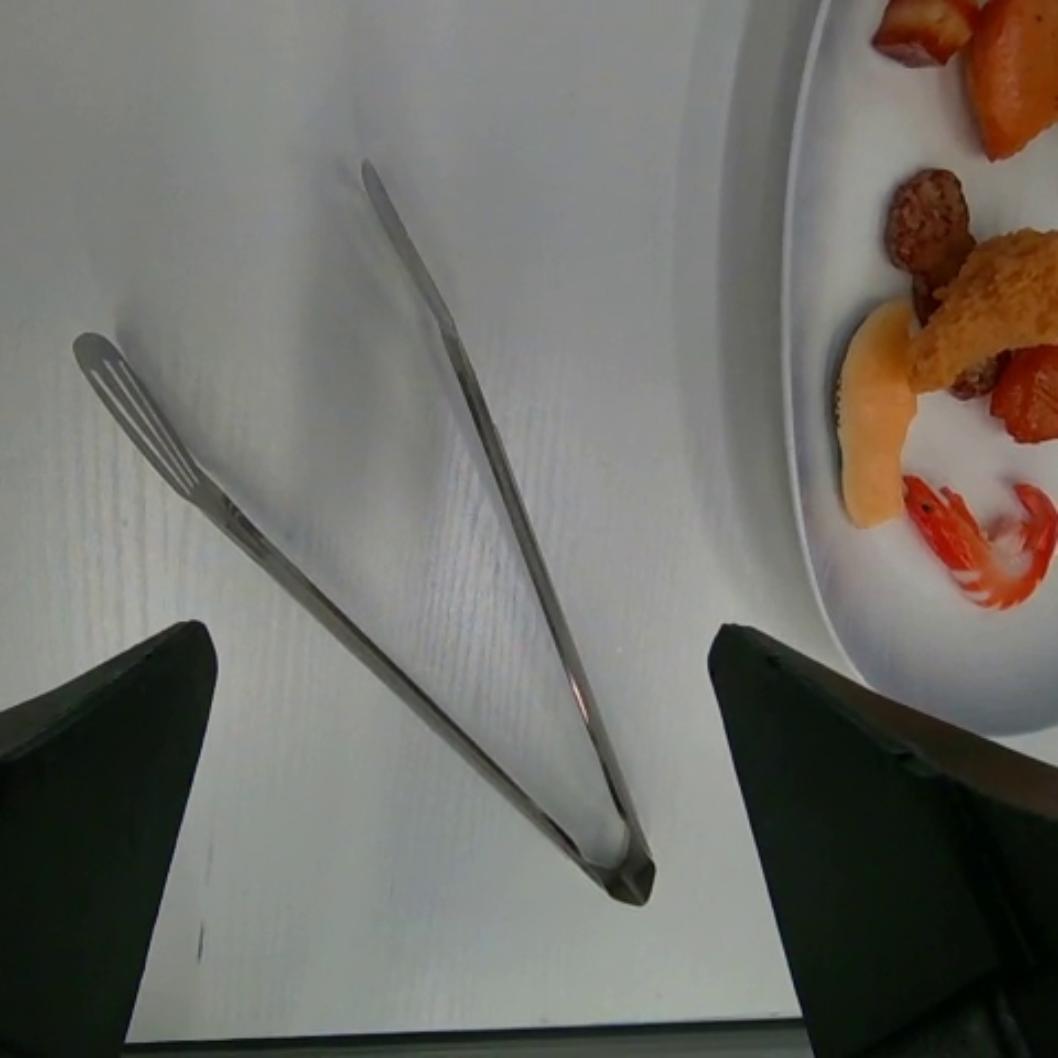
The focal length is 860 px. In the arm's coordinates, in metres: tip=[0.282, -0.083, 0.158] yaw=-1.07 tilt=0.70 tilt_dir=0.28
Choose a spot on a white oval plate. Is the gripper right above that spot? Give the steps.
White oval plate: at (1032, 666)
Spot straight below the gripper: (394, 513)
Offset right in the image ~ 0.243 m
Offset up in the image ~ -0.060 m
Image right, in the arm's axes = (cos(yaw), sin(yaw)) = (cos(-1.07), sin(-1.07)) = (0.480, -0.877)
Image up, in the arm's axes = (-sin(yaw), cos(yaw)) = (0.877, 0.480)
Move = offset right * image right + offset up * image up = 0.243 * (0.480, -0.877) + (-0.060) * (0.877, 0.480) = (0.064, -0.242) m
New position = tip + move = (0.282, -0.083) + (0.064, -0.242) = (0.346, -0.325) m
Length of the move = sqrt(0.064**2 + (-0.242)**2) = 0.250 m
Lined up (within 0.02 m)? 0.250 >= 0.02, so no
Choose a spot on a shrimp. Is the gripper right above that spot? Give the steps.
Shrimp: at (997, 567)
Spot straight below the gripper: (394, 513)
Offset right in the image ~ 0.224 m
Offset up in the image ~ -0.021 m
Image right, in the arm's axes = (cos(yaw), sin(yaw)) = (cos(-1.07), sin(-1.07)) = (0.480, -0.877)
Image up, in the arm's axes = (-sin(yaw), cos(yaw)) = (0.877, 0.480)
Move = offset right * image right + offset up * image up = 0.224 * (0.480, -0.877) + (-0.021) * (0.877, 0.480) = (0.089, -0.207) m
New position = tip + move = (0.282, -0.083) + (0.089, -0.207) = (0.371, -0.290) m
Length of the move = sqrt(0.089**2 + (-0.207)**2) = 0.225 m
Lined up (within 0.02 m)? 0.225 >= 0.02, so no
